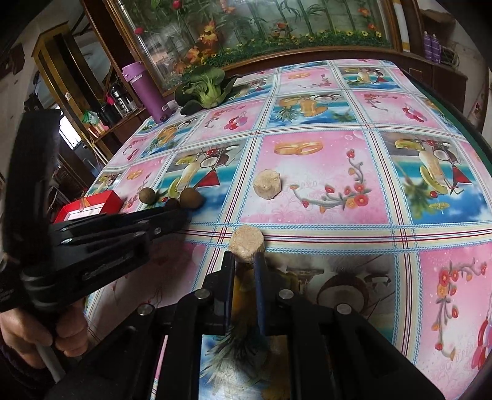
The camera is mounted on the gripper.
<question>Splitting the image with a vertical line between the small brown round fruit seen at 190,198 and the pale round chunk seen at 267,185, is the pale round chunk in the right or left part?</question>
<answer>right</answer>
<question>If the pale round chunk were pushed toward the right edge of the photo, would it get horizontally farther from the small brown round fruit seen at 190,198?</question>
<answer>yes</answer>
